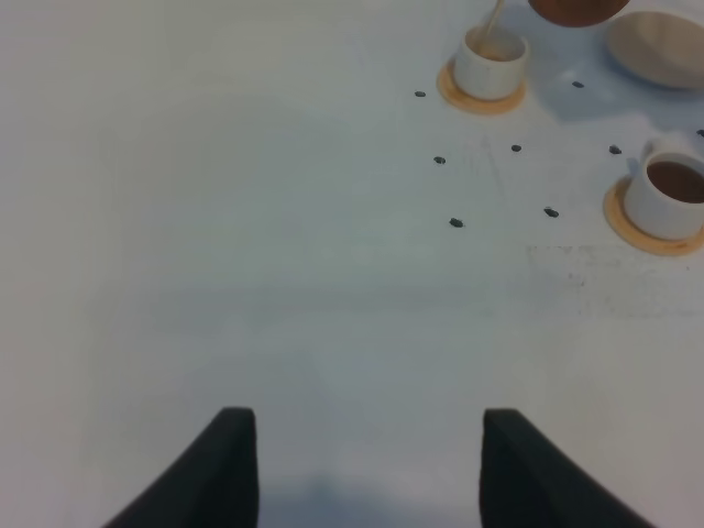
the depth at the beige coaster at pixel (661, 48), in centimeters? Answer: 53.2
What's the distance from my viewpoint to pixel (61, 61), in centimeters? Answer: 50.1
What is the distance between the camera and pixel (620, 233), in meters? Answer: 0.409
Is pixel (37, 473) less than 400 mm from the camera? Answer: Yes.
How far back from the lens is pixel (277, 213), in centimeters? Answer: 41.2
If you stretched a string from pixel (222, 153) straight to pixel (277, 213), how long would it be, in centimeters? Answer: 6.7
